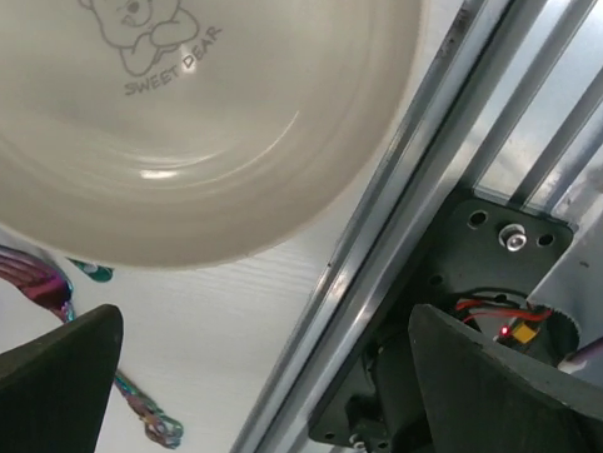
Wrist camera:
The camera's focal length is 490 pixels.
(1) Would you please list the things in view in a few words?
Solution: Bowl, fork, metal rail, black mechanical part, wires, gripper fingers
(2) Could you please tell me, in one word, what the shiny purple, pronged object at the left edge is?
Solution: Fork
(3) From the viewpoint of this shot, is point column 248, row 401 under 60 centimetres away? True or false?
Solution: True
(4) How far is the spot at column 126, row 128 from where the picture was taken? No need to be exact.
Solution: 20 centimetres
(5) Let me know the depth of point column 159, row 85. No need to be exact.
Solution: 20 centimetres
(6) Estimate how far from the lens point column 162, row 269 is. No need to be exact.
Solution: 21 centimetres
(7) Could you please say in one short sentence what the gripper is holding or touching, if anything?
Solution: The gripper doesn't appear to be holding anything, as its fingers are wide apart.
